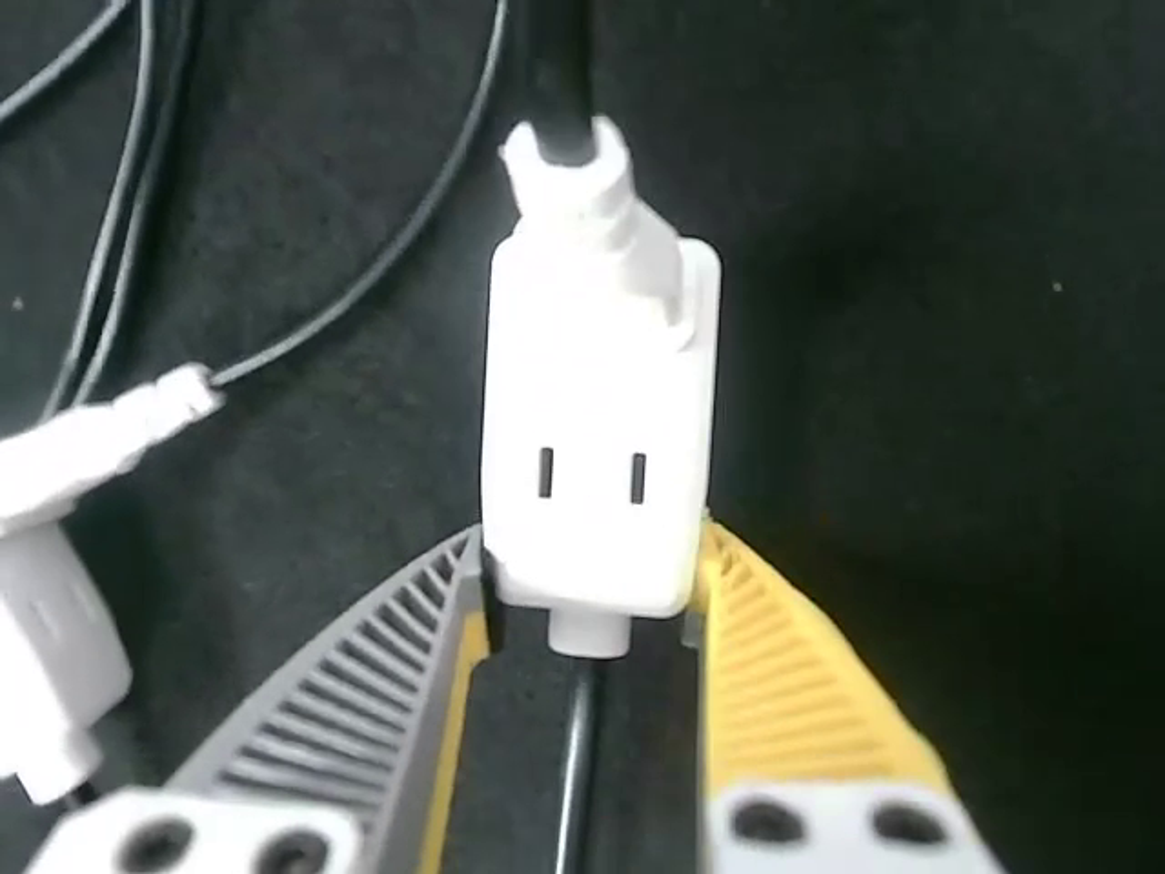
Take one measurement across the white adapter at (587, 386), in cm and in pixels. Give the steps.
Real size ≈ 3.2 cm
Edges: (487, 382), (712, 393)
Apparent size = √((712 - 487)² + (393 - 382)²) = 225 px
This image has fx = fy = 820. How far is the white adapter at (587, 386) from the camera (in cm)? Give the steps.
Depth = focal length × real size / apparent size = 820 × 3.2 / 225 = 11.7 cm
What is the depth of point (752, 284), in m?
0.135
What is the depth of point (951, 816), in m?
0.076
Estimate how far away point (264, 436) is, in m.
0.150
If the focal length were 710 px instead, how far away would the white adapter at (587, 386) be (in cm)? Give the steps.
Depth = focal length × real size / apparent size = 710 × 3.2 / 225 = 10.1 cm
